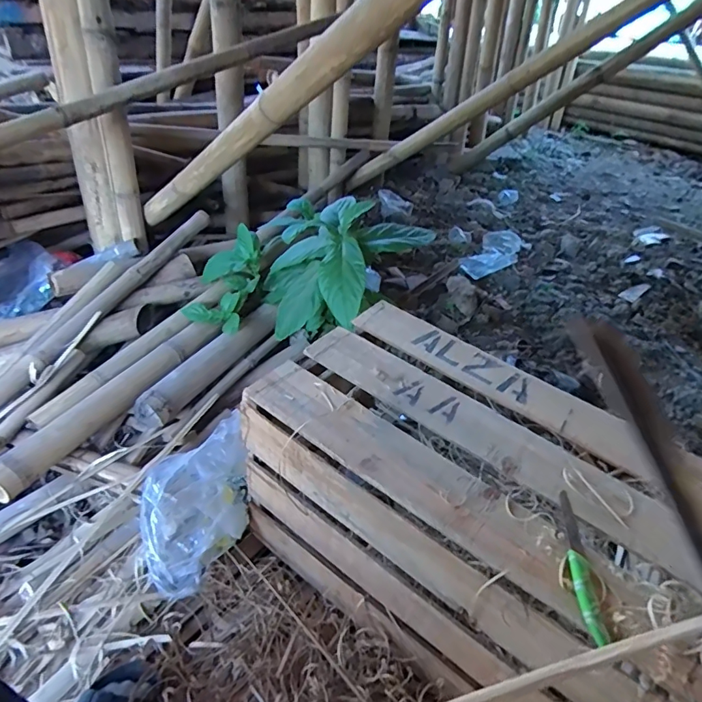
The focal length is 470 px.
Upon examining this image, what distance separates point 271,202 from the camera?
191.6cm

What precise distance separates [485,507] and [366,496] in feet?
0.467

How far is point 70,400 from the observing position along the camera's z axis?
0.951m

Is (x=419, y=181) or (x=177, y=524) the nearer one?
(x=177, y=524)

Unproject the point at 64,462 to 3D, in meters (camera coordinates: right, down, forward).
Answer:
(-0.540, 0.210, 0.882)

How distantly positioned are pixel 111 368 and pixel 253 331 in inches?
13.15

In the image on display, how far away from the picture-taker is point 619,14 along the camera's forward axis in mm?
1163

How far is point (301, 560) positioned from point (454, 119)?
1404 millimetres

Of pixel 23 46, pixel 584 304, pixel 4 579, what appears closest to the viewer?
pixel 4 579

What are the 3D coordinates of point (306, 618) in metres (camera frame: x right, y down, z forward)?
(-0.071, 0.426, 0.745)

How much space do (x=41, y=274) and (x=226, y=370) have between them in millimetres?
613

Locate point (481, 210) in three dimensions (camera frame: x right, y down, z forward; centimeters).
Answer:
(59.8, -64.6, 215.1)

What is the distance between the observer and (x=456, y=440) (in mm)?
624

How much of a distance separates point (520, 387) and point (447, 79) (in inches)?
87.34

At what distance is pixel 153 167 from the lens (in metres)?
1.493

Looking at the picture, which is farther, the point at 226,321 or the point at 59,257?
the point at 59,257

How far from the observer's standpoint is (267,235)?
143.8cm

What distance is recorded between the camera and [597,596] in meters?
0.464

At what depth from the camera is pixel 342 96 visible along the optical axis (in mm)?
1684

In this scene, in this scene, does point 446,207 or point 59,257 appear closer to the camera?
point 59,257

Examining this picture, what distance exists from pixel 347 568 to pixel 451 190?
2.039 metres

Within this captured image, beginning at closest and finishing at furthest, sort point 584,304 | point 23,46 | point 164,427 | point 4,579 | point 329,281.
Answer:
point 4,579, point 164,427, point 329,281, point 584,304, point 23,46

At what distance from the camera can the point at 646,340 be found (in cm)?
148.6
